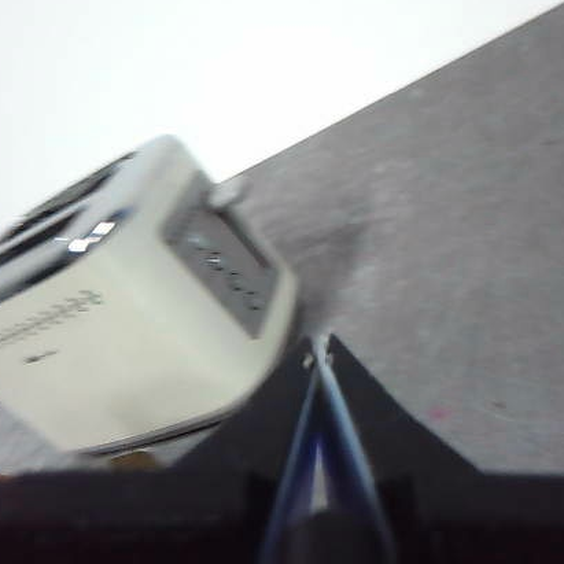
From where the picture was taken, the toaster is about 40.1 cm away.
The lateral move that lines the hand up with the toaster is 12.7 cm left.
